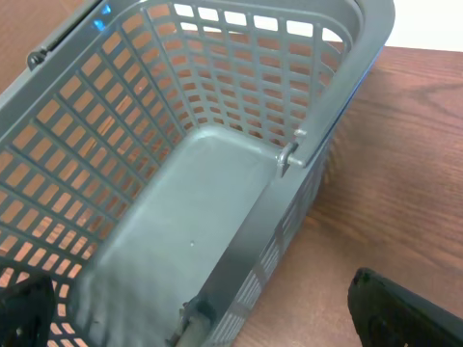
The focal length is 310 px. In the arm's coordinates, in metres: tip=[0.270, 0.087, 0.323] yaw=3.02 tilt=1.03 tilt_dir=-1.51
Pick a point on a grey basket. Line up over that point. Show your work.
Grey basket: at (125, 182)
Where the gripper would land: (234, 312)
Error right in the image ≈ -0.191 m
Error up in the image ≈ 0.209 m
Image right, in the arm's axes = (cos(yaw), sin(yaw)) = (cos(3.02), sin(3.02)) = (-0.993, 0.121)
Image up, in the arm's axes = (-sin(yaw), cos(yaw)) = (-0.121, -0.993)
Move = error right × image right + error up × image up = -0.191 × (-0.993, 0.121) + 0.209 × (-0.121, -0.993) = (0.164, -0.231) m
New position = tip + move = (0.270, 0.087) + (0.164, -0.231) = (0.434, -0.144) m
Length of the move = √(0.164² + (-0.231)²) = 0.283 m
Already lined up (within 0.02 m)? 0.283 ≥ 0.02, so no
